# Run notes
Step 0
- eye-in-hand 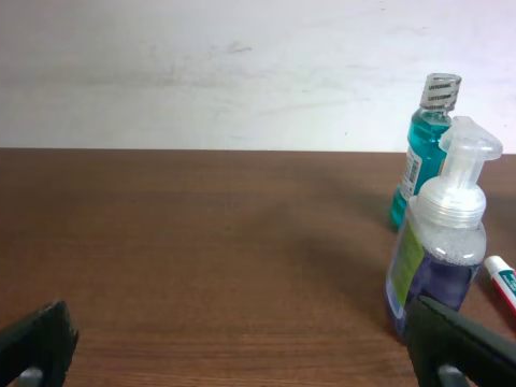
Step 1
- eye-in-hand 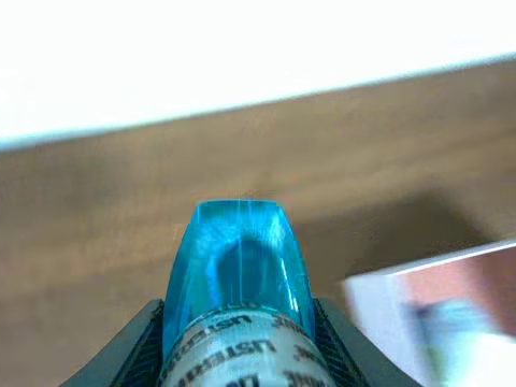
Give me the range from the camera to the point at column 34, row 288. 31.3 cm
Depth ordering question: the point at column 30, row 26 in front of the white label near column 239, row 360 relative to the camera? No
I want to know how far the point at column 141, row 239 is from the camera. 34.2 cm
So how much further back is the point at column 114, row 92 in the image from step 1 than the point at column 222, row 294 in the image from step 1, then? 24.1 cm
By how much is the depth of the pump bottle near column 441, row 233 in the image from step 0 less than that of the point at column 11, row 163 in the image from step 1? 10.2 cm
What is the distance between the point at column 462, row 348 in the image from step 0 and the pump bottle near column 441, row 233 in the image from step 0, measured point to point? 18.6 cm
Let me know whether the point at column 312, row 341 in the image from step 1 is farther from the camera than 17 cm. No
